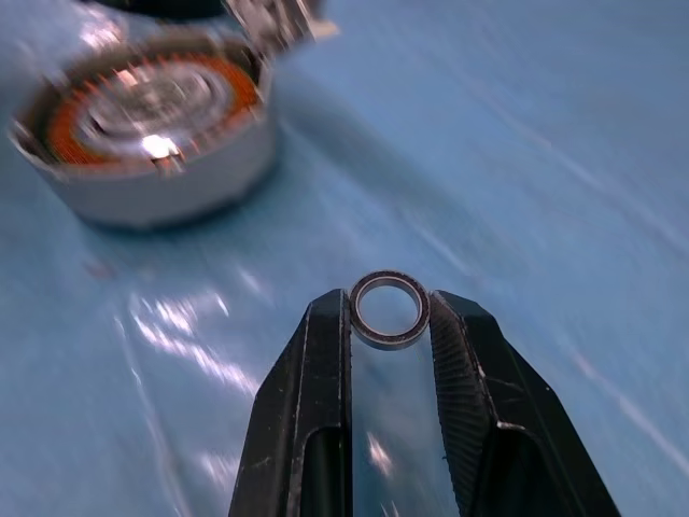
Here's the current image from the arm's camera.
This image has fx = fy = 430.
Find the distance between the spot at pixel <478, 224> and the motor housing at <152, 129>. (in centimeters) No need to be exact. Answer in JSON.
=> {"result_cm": 12}
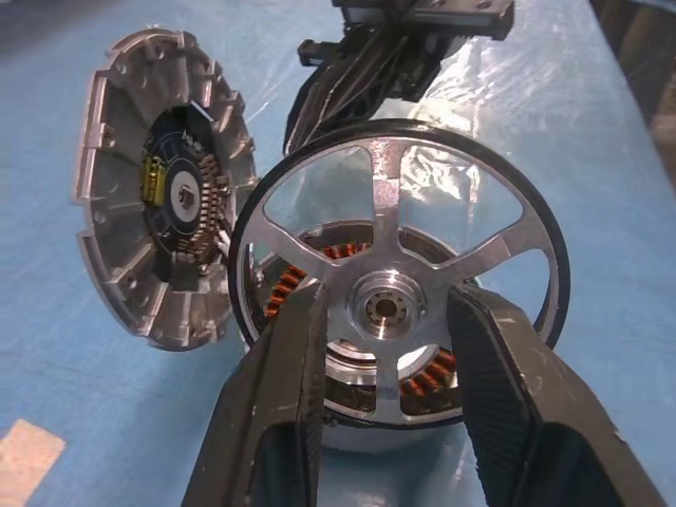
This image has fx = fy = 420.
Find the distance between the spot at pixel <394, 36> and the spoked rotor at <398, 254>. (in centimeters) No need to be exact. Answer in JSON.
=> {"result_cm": 12}
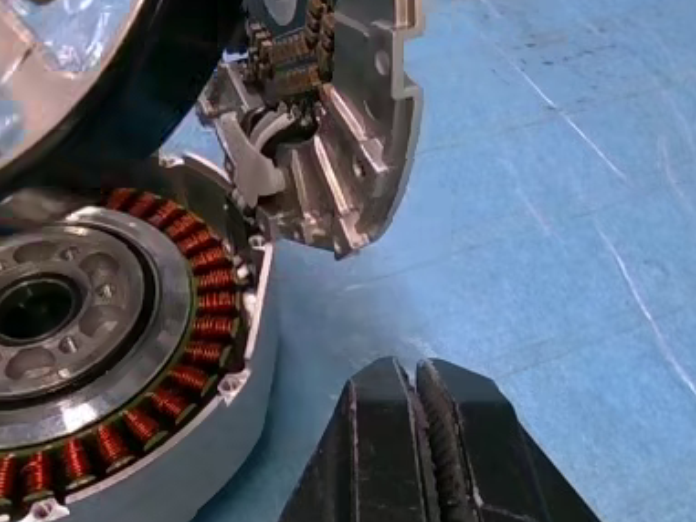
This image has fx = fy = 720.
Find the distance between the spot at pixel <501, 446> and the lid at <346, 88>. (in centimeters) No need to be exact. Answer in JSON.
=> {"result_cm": 6}
